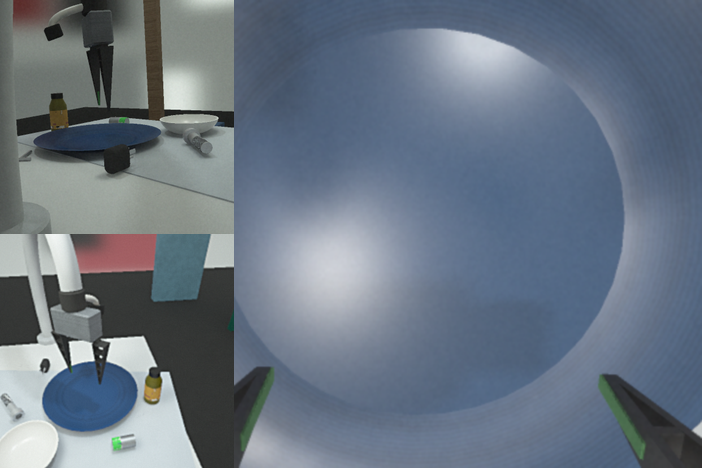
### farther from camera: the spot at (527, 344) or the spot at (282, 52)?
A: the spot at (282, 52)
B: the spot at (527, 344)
B

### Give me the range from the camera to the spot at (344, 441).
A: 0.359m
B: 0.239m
B

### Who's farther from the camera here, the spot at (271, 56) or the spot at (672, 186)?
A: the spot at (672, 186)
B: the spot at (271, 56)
A

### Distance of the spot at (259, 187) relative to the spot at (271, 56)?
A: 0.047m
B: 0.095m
A

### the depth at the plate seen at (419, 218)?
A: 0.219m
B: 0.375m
A

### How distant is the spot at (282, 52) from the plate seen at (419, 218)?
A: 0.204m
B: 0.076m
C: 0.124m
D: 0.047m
B

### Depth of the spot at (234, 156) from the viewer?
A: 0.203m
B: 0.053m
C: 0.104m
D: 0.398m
A

